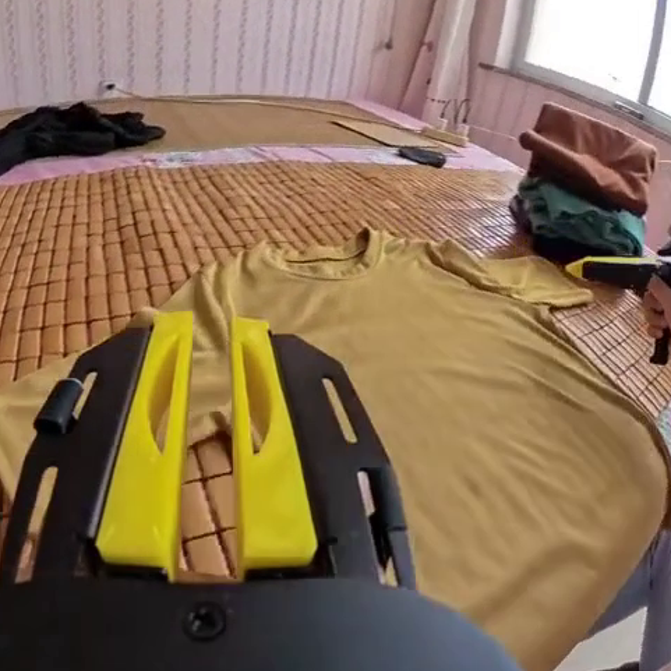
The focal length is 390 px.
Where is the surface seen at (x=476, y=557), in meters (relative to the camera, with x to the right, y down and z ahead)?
(0.130, 0.184, 0.305)

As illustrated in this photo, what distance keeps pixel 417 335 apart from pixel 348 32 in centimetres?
226.8

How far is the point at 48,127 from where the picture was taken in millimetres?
761

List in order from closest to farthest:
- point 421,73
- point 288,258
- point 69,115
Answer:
point 288,258 → point 69,115 → point 421,73

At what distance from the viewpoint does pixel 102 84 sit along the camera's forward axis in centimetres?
143.8

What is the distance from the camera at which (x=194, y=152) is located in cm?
94.6

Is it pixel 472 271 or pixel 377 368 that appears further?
pixel 472 271

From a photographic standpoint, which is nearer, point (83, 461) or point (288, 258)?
point (83, 461)

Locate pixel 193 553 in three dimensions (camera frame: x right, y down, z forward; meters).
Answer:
(-0.093, 0.160, 0.246)

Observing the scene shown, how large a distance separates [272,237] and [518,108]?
7.287ft

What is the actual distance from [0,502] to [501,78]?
2.812 meters

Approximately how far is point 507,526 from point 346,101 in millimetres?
2365

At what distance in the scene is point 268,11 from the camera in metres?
1.634

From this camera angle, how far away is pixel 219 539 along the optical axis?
10.30 inches

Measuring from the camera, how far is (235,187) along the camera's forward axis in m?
0.766

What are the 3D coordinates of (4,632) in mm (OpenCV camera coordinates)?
(-42, 45, 32)

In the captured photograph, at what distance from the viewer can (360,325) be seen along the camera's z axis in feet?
1.632

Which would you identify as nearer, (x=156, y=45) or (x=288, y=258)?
(x=288, y=258)

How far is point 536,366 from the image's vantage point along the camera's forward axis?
1.707 ft

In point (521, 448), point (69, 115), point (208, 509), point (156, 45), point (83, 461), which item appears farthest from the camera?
point (156, 45)

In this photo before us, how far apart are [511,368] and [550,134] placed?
2.385 ft

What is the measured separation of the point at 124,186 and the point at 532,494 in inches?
32.50

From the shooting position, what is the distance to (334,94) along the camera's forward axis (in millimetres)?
2178
